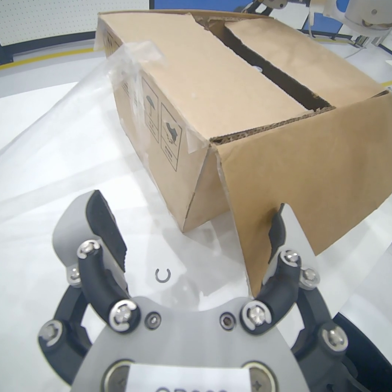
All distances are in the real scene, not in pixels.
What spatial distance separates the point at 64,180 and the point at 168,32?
23.6cm

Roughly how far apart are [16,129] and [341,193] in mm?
484

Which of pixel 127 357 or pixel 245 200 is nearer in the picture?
pixel 127 357

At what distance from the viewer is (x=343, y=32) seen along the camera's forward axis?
3.16 metres

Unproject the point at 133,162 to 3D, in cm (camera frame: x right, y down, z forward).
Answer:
(-10.3, -5.5, 28.8)

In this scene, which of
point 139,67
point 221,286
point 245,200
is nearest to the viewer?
point 245,200

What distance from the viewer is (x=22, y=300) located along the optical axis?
173 mm

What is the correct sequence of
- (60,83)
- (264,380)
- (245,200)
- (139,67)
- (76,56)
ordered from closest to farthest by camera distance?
(264,380) → (245,200) → (139,67) → (60,83) → (76,56)

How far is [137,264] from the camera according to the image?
0.21 meters

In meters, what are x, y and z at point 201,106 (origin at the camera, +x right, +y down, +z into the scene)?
(0.004, -0.064, 0.125)

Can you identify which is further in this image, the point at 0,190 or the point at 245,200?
the point at 0,190

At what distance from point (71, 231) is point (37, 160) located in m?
0.27

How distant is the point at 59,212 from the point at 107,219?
18.3 centimetres

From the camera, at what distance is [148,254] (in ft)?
0.73

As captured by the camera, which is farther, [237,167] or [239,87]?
[239,87]

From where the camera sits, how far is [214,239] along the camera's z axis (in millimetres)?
246

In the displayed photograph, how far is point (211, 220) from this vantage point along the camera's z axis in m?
0.26

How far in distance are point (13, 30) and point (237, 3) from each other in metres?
2.41

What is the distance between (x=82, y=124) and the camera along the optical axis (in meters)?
0.31

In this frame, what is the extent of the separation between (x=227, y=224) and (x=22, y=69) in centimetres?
218.5

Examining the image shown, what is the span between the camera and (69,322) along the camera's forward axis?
6.7 centimetres

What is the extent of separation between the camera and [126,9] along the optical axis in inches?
62.84

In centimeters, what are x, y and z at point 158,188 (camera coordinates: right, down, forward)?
(-5.4, -1.0, 25.5)
